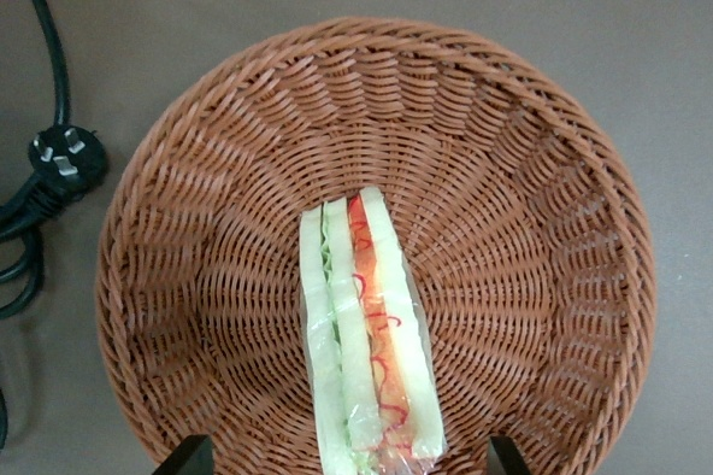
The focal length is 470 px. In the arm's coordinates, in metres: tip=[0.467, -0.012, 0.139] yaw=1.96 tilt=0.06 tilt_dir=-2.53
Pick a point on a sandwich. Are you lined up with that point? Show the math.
Sandwich: pixel (364, 350)
Where the gripper would land: (357, 426)
Error right in the image ≈ 0.002 m
Error up in the image ≈ 0.025 m
Image right, in the arm's axes = (cos(yaw), sin(yaw)) = (cos(1.96), sin(1.96)) = (-0.379, 0.925)
Image up, in the arm's axes = (-sin(yaw), cos(yaw)) = (-0.925, -0.379)
Move = error right · image right + error up · image up = 0.002 · (-0.379, 0.925) + 0.025 · (-0.925, -0.379) = (-0.024, -0.008) m
Goal = tip + move = (0.467, -0.012) + (-0.024, -0.008) = (0.443, -0.020) m
Distance to move = √((-0.024)² + (-0.008)²) = 0.025 m
Lined up (within 0.02 m)? 0.025 ≥ 0.02, so no
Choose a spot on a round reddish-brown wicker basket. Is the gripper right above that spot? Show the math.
Round reddish-brown wicker basket: pixel (542, 228)
Where the gripper would land: (357, 426)
Error right in the image ≈ 0.103 m
Error up in the image ≈ 0.078 m
Image right, in the arm's axes = (cos(yaw), sin(yaw)) = (cos(1.96), sin(1.96)) = (-0.379, 0.925)
Image up, in the arm's axes = (-sin(yaw), cos(yaw)) = (-0.925, -0.379)
Move = error right · image right + error up · image up = 0.103 · (-0.379, 0.925) + 0.078 · (-0.925, -0.379) = (-0.111, 0.066) m
Goal = tip + move = (0.467, -0.012) + (-0.111, 0.066) = (0.356, 0.054) m
Distance to move = √((-0.111)² + 0.066²) = 0.129 m
Lined up (within 0.02 m)? 0.129 ≥ 0.02, so no
